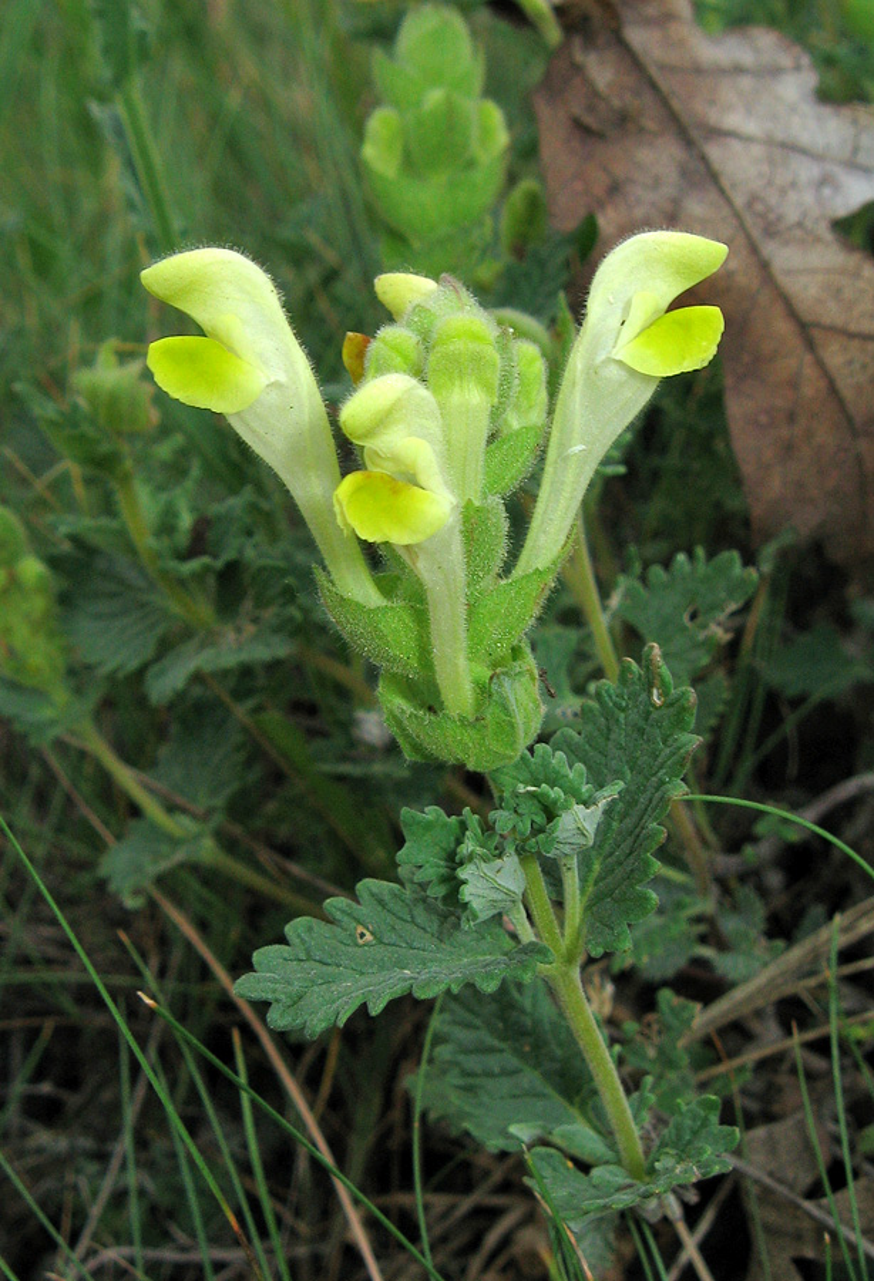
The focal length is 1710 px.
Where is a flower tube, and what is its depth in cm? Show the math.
Position in the image: (255, 386)
Edge pixels: (181, 255), (377, 602)
Size in the image = √((377 − 181)² + (602 − 255)²) = 399 px
Real size ≈ 2.7 cm
Distance from the camera = focal length × real size / size in the image = 1710 × 2.7 / 399 = 11.6 cm
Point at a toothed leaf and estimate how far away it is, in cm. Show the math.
Position in the image: (377, 958)
Edge pixels: (238, 981), (548, 950)
Size in the image = √((548 − 238)² + (981 − 950)²) = 312 px
Real size ≈ 2.1 cm
Distance from the camera = focal length × real size / size in the image = 1710 × 2.1 / 312 = 11.5 cm
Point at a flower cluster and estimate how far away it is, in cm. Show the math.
Position in the image: (437, 459)
Edge pixels: (407, 275), (488, 766)
Size in the image = √((488 − 407)² + (766 − 275)²) = 498 px
Real size ≈ 3.3 cm
Distance from the camera = focal length × real size / size in the image = 1710 × 3.3 / 498 = 11.3 cm
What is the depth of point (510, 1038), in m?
0.136
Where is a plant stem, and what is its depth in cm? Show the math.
Position in the image: (582, 1019)
Edge pixels: (523, 854), (642, 1179)
Size in the image = √((642 − 523)² + (1179 − 854)²) = 346 px
Real size ≈ 2.5 cm
Distance from the camera = focal length × real size / size in the image = 1710 × 2.5 / 346 = 12.4 cm
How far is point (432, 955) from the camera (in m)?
0.114
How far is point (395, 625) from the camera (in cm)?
11.2
